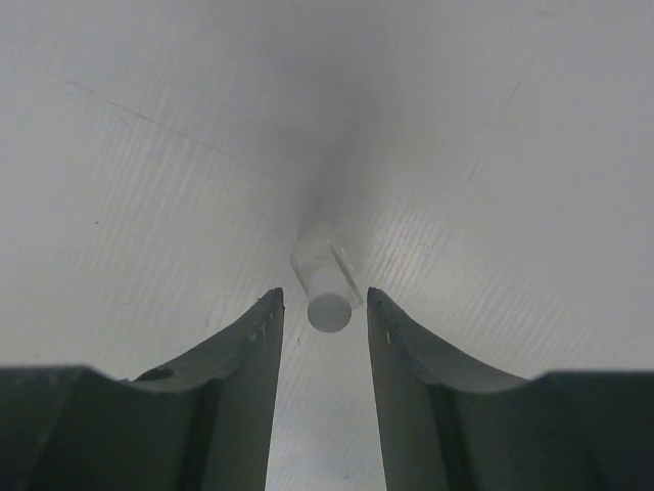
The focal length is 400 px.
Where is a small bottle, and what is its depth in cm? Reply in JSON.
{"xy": [321, 265], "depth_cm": 15.9}
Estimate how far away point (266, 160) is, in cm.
18.7
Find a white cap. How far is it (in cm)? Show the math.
Location: (330, 307)
Edges: (309, 299), (348, 299)
Span in pixels = 348 - 309 = 39 px
Physical span: about 1.3 cm
Distance = focal length * physical span / span in pixels = 400 * 1.3 / 39 = 13.3 cm
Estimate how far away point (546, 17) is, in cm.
17.5
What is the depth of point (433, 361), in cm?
8.2
